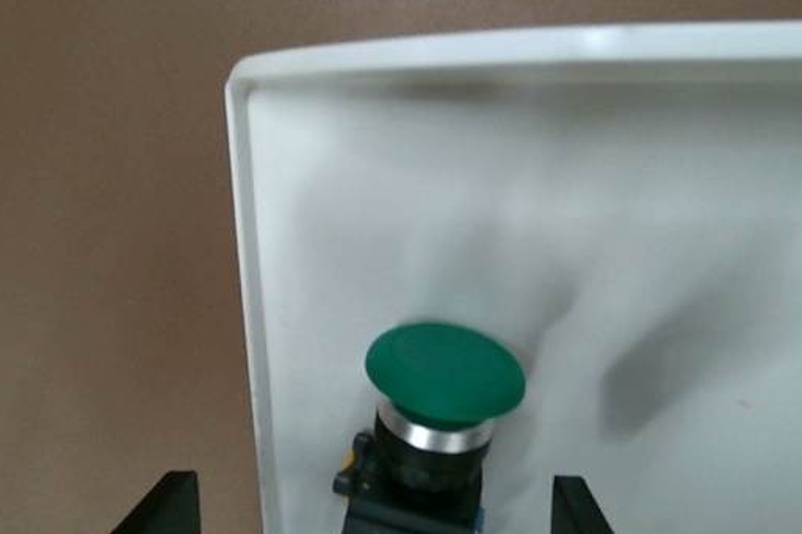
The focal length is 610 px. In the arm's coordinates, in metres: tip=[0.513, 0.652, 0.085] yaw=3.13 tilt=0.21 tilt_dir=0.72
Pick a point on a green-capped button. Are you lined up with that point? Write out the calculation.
Green-capped button: at (445, 376)
Going straight down, the gripper lands at: (395, 448)
Error right in the picture ≈ 0.015 m
Error up in the picture ≈ 0.023 m
Picture right, in the arm's axes = (cos(yaw), sin(yaw)) = (cos(3.13), sin(3.13)) = (-1.000, 0.012)
Picture up, in the arm's axes = (-sin(yaw), cos(yaw)) = (-0.012, -1.000)
Move = error right × picture right + error up × picture up = 0.015 × (-1.000, 0.012) + 0.023 × (-0.012, -1.000) = (-0.015, -0.023) m
Target = tip + move = (0.513, 0.652) + (-0.015, -0.023) = (0.498, 0.629) m
Length of the move = √((-0.015)² + (-0.023)²) = 0.027 m
Lined up (within 0.02 m)? 0.027 ≥ 0.02, so no
